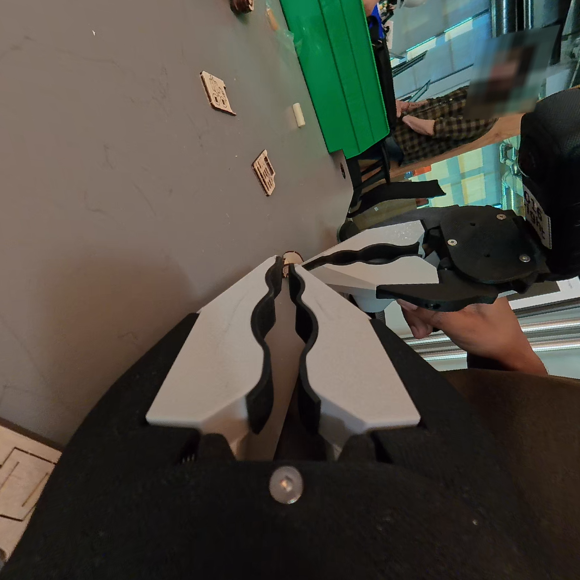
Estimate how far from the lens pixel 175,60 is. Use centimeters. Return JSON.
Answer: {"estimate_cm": 16.9}
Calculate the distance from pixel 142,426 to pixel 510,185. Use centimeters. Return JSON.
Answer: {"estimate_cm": 615.4}
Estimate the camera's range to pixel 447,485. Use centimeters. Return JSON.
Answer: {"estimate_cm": 5.3}
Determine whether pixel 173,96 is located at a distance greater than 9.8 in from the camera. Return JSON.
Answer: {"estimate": false}
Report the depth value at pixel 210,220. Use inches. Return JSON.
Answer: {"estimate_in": 6.6}
